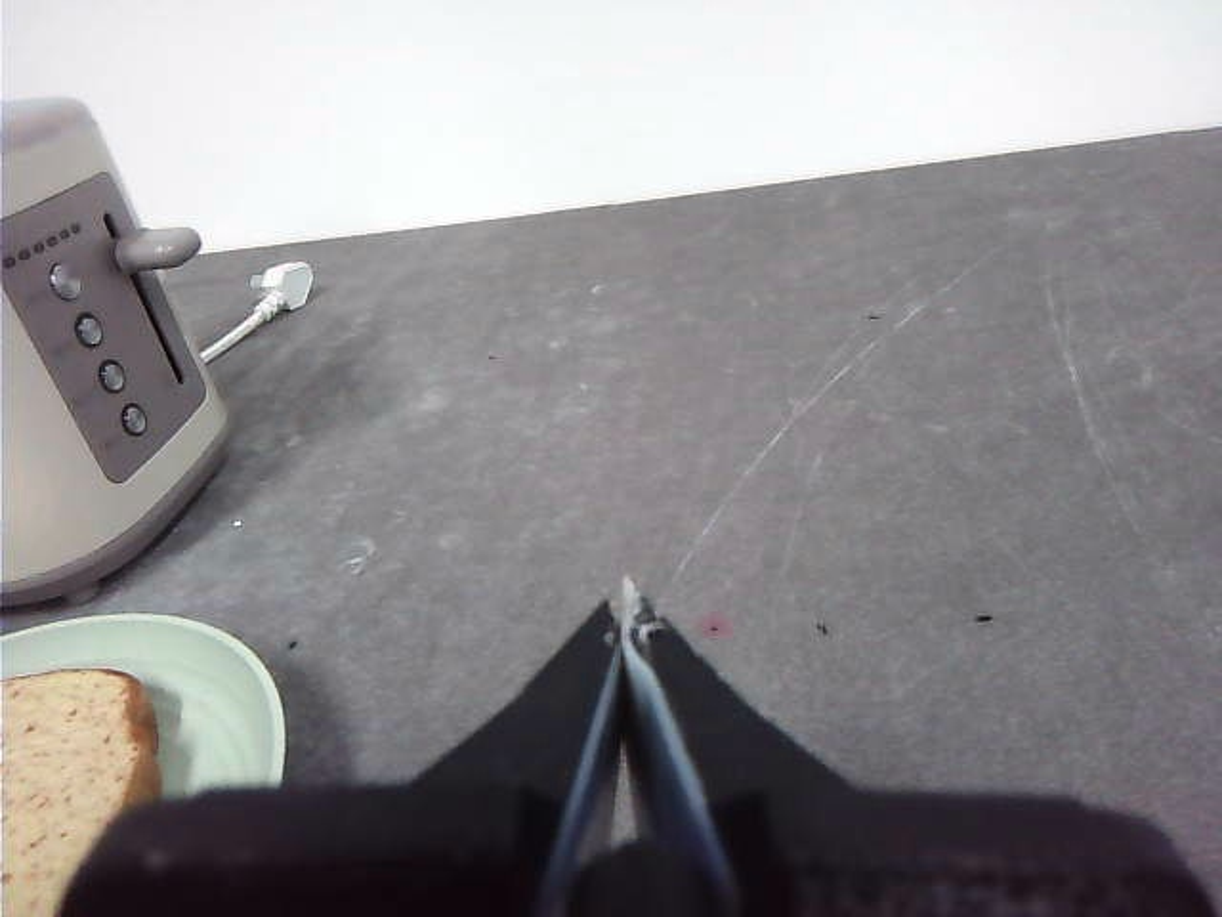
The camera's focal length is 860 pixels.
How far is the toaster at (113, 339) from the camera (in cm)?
37.0
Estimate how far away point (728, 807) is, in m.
0.07
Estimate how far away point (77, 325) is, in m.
0.34
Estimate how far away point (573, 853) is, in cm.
8.4
